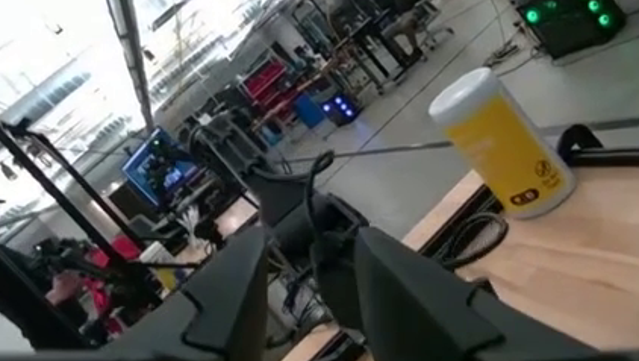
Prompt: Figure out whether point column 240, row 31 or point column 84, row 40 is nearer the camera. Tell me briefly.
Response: Looks like point column 84, row 40.

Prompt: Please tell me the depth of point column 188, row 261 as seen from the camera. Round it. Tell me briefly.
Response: About 7ft from the camera.

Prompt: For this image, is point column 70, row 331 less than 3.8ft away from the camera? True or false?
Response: True

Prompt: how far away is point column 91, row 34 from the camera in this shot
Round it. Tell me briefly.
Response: Depth: 15ft.

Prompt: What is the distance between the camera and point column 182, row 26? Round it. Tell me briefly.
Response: Depth: 17ft.

